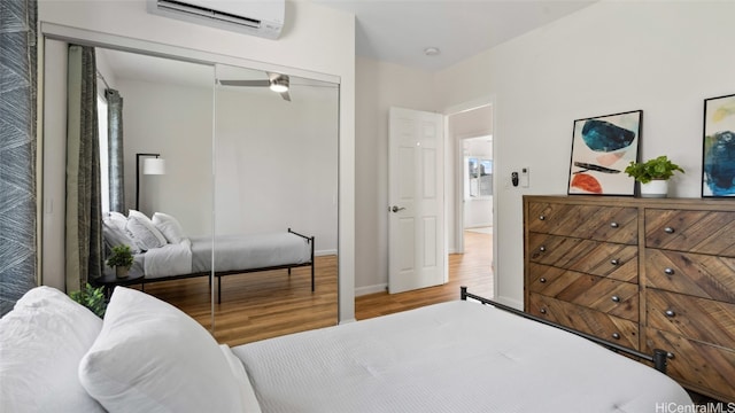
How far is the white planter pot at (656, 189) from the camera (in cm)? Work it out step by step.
Endpoints: (640, 188), (668, 188)
True span ≈ 18.2 cm
Span in pixels = 668 - 640 = 28 px
Focal length ≈ 360 px
Distance from the camera = focal length · true span / span in pixels = 360 · 18.2 / 28 = 234.0 cm
